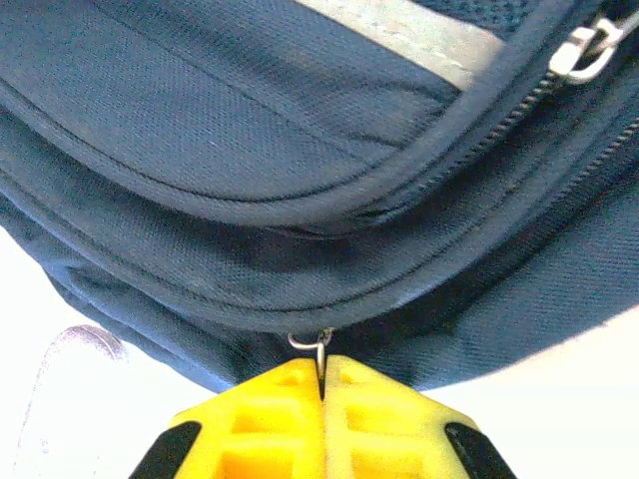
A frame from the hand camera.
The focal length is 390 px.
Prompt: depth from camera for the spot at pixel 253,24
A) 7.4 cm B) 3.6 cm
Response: A

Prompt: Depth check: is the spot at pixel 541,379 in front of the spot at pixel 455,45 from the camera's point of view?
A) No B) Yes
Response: A

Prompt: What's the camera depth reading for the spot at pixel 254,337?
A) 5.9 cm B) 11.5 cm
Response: B

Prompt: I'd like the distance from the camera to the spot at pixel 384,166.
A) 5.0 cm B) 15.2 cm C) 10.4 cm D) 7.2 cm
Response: D

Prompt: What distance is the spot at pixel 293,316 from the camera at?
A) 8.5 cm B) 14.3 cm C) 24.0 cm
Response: A

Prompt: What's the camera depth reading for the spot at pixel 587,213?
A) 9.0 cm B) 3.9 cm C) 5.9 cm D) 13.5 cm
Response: A

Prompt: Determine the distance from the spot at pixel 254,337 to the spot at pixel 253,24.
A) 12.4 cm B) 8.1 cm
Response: B

